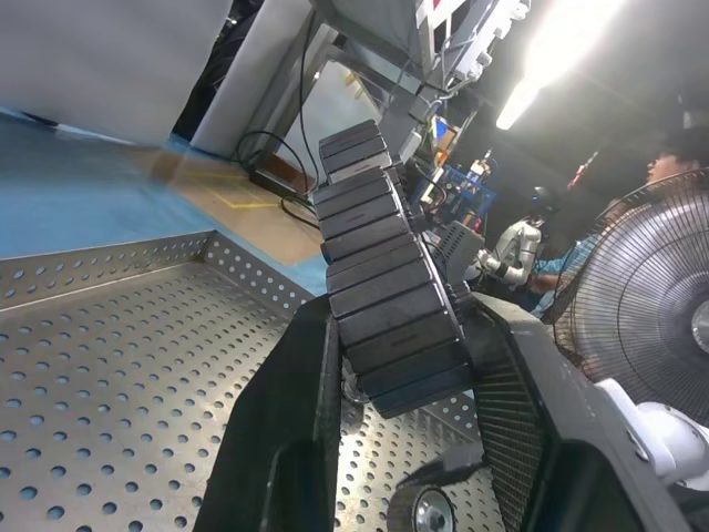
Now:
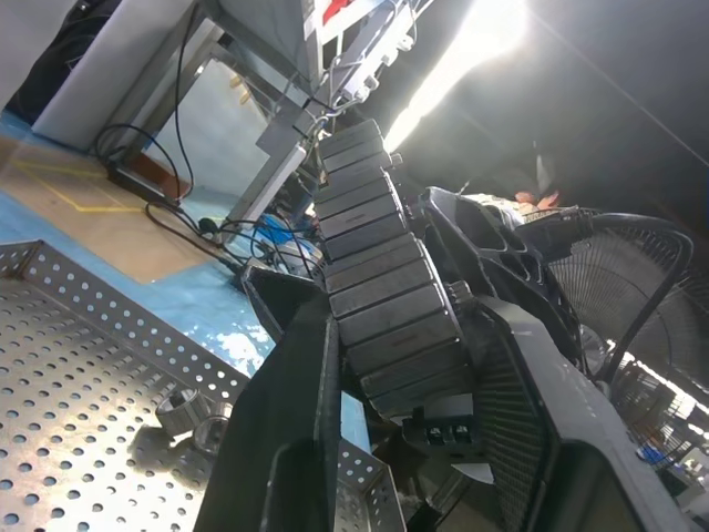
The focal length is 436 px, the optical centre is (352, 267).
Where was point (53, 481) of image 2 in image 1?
hidden
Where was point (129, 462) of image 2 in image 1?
hidden
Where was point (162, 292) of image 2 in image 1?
[304, 272]
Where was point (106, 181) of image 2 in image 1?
[248, 181]
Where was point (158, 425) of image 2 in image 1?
hidden
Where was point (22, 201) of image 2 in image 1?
[193, 202]
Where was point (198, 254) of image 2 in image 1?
hidden
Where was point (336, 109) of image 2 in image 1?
[449, 91]
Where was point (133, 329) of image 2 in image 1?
[287, 301]
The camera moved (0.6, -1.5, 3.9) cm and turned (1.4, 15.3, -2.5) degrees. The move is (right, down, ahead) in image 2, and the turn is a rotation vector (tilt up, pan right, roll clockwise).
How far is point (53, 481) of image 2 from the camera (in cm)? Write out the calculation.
Same point in image 1: hidden, so can't triangulate
Estimated depth ≈ 22.8 cm
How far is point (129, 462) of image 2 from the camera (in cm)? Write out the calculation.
Same point in image 1: hidden, so can't triangulate
Estimated depth ≈ 27.1 cm
